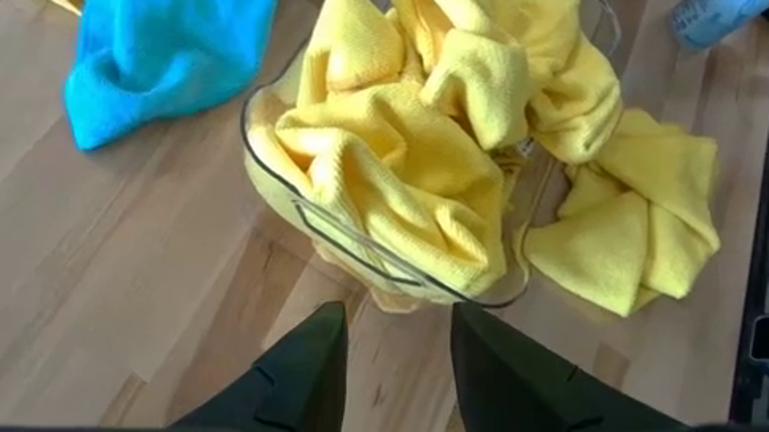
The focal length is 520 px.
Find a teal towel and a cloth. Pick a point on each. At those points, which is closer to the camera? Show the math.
Teal towel: at (180, 10), depth ≈ 33.1 cm
Cloth: at (628, 245), depth ≈ 39.9 cm
Compare the depths: 33.1 < 39.9
Answer: teal towel
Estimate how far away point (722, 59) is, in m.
0.557
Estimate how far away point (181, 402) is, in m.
0.294
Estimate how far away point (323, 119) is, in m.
0.267
